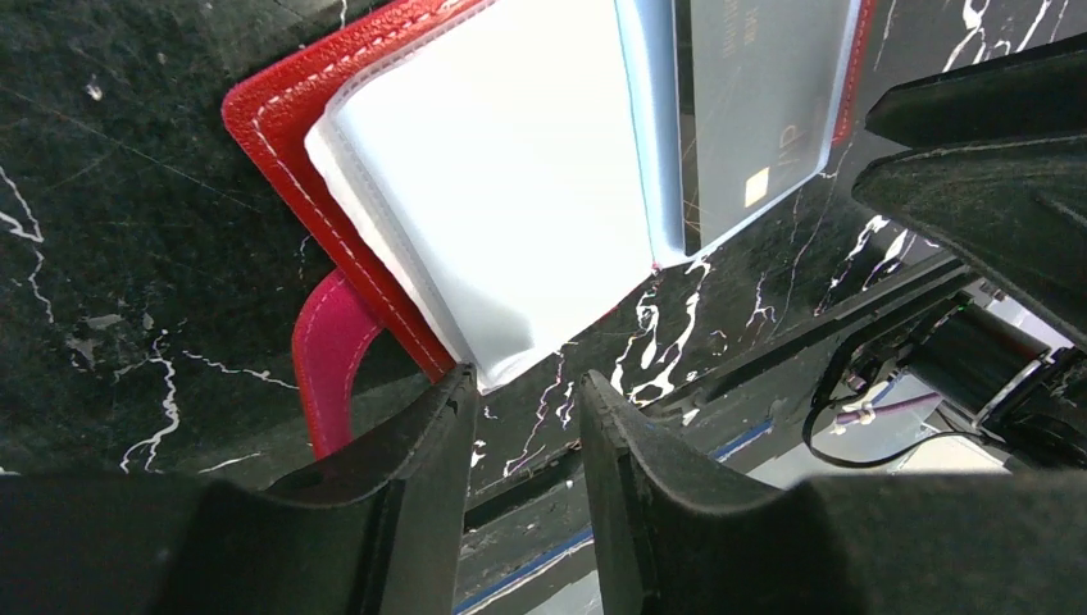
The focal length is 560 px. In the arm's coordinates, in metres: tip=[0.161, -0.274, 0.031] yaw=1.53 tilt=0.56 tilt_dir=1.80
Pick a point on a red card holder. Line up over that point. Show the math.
Red card holder: pixel (273, 105)
Where the gripper would land: (510, 360)
Offset right in the image ≈ -0.040 m
Offset up in the image ≈ 0.078 m
Image right, in the arm's axes = (cos(yaw), sin(yaw)) = (cos(1.53), sin(1.53)) = (0.041, 0.999)
Image up, in the arm's axes = (-sin(yaw), cos(yaw)) = (-0.999, 0.041)
Move = offset right · image right + offset up · image up = -0.040 · (0.041, 0.999) + 0.078 · (-0.999, 0.041) = (-0.080, -0.037) m
Goal = tip + move = (0.161, -0.274) + (-0.080, -0.037) = (0.081, -0.311) m
Length of the move = √((-0.080)² + (-0.037)²) = 0.088 m
Lined up before the move (within 0.02 m)? 0.088 ≥ 0.02, so no
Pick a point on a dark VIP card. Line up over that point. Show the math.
Dark VIP card: pixel (760, 48)
Where the gripper would land: (510, 360)
Offset right in the image ≈ 0.064 m
Offset up in the image ≈ 0.074 m
Image right, in the arm's axes = (cos(yaw), sin(yaw)) = (cos(1.53), sin(1.53)) = (0.041, 0.999)
Image up, in the arm's axes = (-sin(yaw), cos(yaw)) = (-0.999, 0.041)
Move = offset right · image right + offset up · image up = 0.064 · (0.041, 0.999) + 0.074 · (-0.999, 0.041) = (-0.071, 0.067) m
Goal = tip + move = (0.161, -0.274) + (-0.071, 0.067) = (0.090, -0.207) m
Length of the move = √((-0.071)² + 0.067²) = 0.098 m
Lined up before the move (within 0.02 m)? 0.098 ≥ 0.02, so no
